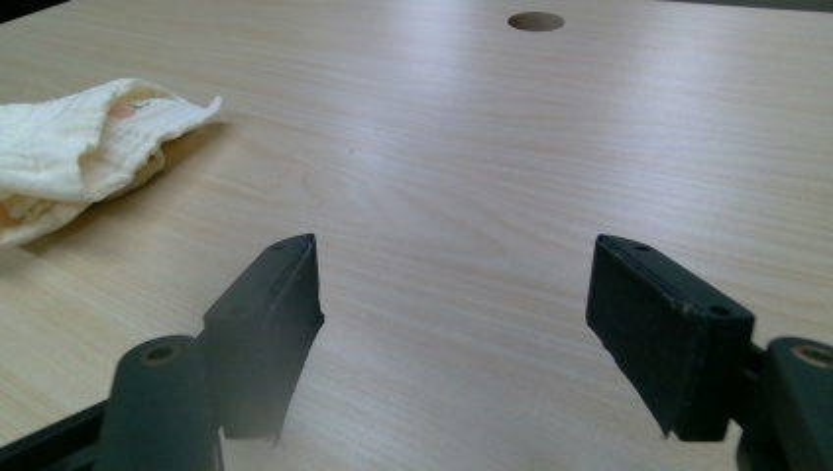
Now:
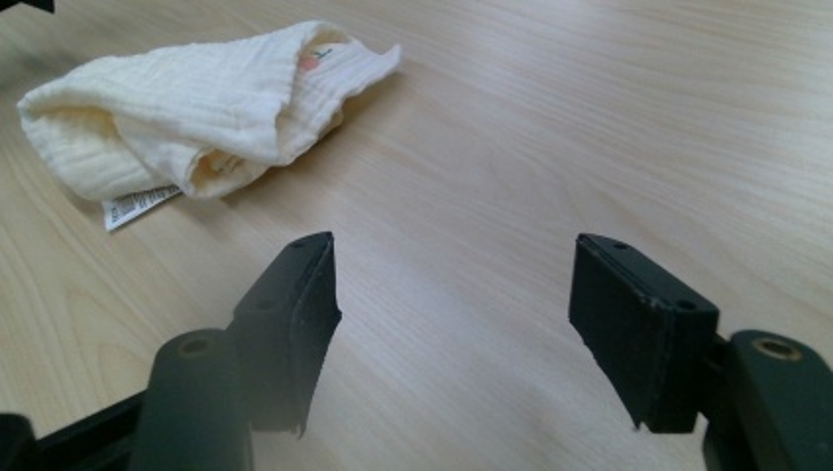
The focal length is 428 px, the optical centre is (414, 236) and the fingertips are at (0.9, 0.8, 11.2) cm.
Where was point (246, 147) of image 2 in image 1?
[45, 185]
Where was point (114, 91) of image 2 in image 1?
out of view
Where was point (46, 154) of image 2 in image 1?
out of view
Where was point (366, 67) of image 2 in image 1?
[185, 115]
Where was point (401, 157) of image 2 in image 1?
[223, 188]
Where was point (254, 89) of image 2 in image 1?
[58, 135]
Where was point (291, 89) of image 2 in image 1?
[100, 133]
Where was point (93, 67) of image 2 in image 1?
out of view
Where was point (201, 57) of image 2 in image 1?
[3, 116]
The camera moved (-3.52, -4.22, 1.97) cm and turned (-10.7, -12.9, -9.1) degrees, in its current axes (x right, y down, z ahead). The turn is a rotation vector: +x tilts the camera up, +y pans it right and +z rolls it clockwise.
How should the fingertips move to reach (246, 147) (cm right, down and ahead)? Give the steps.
Match in image 1: (45, 185)
Lens distortion: small
Without the rotation = (45, 185) rotated by (10.7, 12.9, 9.1) degrees = (191, 69)
Parallax in y = 69 − 147 = -78 px
Pixels from centre = 69 − 236 = -167 px
Depth = (focal length × move down − pixels from centre × move ahead) ÷ parallax = (428 × (-4.22) − (-167) × 1.97) ÷ (-78) = (-1806.16 − (-328.99)) ÷ (-78) = -1477.17 ÷ (-78) = 18.9 cm
Right of the camera = (x − centre x) × depth ÷ focal length = (246 − 414) × 18.9 ÷ 428 = -7.4 cm
Down from the camera = (y − centre y) × depth ÷ focal length = (147 − 236) × 18.9 ÷ 428 = -3.9 cm
Offset = (right, down, depth) − fingertips = (-7.4, -3.9, 18.9) − (0.9, 0.8, 11.2) = (-8.3, -4.7, 7.7) cm
Between the fingers? no
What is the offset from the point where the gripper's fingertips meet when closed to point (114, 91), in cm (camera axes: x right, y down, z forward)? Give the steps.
Match in image 1: out of view, so can't triangulate
Depth ≈ 20.3 cm
Right of the camera ≈ -14.4 cm
Down from the camera ≈ -7.0 cm
Offset = (right, down, depth) − fingertips = (-14.4, -7.0, 20.3) − (0.9, 0.8, 11.2) = (-15.3, -7.8, 9.1) cm
Between the fingers? no
